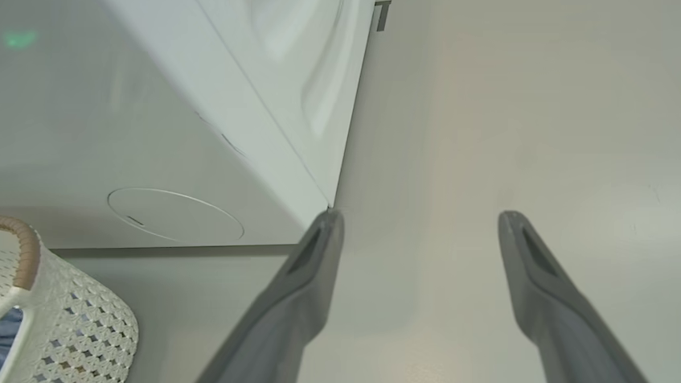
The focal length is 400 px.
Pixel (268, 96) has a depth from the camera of 319 millimetres.
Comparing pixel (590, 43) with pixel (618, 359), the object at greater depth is pixel (590, 43).
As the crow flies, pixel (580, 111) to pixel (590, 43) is 133 millimetres.
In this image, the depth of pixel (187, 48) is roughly 240 millimetres.
